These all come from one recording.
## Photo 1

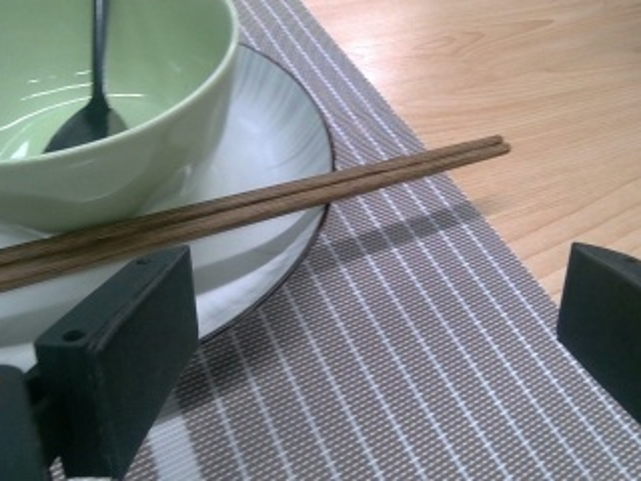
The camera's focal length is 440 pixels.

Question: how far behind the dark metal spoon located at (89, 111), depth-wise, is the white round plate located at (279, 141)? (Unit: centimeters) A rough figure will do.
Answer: Roughly 3 centimetres farther from the camera.

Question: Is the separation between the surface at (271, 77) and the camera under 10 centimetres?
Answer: No.

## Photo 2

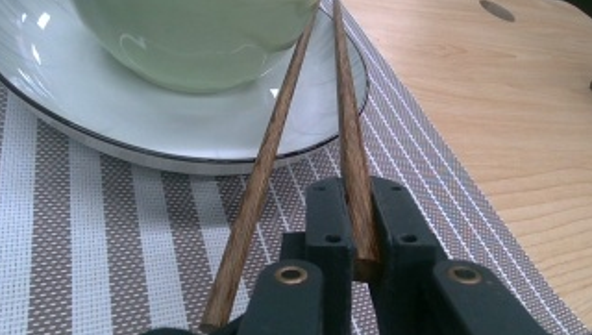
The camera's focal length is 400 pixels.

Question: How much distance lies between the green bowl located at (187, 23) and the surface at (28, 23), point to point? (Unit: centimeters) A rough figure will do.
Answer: It comes to 9 centimetres.

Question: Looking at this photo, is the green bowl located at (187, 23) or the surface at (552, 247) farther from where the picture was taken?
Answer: It's the surface at (552, 247).

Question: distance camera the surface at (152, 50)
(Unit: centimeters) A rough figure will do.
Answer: Maybe 17 centimetres.

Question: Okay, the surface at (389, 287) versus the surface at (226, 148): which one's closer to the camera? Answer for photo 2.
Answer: The surface at (389, 287), by the look of it.

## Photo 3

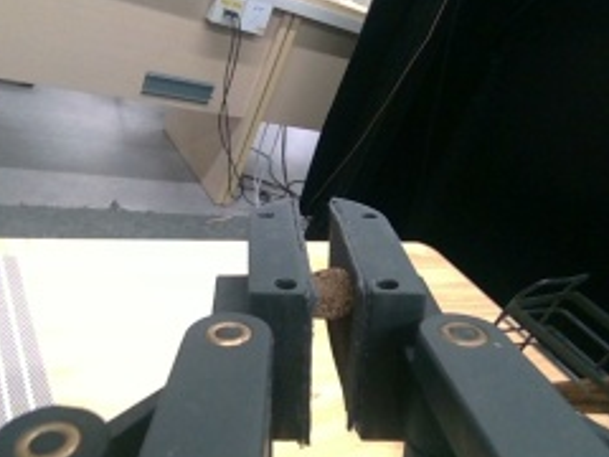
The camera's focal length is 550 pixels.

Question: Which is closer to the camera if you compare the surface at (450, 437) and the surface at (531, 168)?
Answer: The surface at (450, 437).

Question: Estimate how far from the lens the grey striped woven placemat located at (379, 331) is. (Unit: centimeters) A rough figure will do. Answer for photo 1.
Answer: 17 centimetres, roughly.

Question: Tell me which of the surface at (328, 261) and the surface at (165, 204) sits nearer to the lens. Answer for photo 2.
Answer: The surface at (328, 261) is closer.

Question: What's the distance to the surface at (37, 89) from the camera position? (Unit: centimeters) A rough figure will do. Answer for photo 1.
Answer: It's about 18 centimetres away.

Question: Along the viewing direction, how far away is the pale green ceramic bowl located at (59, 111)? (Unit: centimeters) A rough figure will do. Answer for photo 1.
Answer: Its depth is about 19 centimetres.

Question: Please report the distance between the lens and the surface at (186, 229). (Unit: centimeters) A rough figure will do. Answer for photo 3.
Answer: Depth: 165 centimetres.

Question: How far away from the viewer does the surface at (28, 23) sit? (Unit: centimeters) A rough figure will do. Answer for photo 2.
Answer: About 19 centimetres.

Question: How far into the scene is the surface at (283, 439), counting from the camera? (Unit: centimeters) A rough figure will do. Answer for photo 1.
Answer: About 14 centimetres.

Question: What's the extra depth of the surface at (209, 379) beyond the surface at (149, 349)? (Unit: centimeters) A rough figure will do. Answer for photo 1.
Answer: About 8 centimetres.

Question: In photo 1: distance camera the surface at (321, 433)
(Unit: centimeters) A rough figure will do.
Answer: The depth is 14 centimetres.

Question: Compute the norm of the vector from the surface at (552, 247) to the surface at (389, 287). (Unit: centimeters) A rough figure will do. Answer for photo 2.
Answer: 19 centimetres

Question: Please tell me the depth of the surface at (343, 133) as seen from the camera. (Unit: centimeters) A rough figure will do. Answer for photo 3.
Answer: 158 centimetres or so.

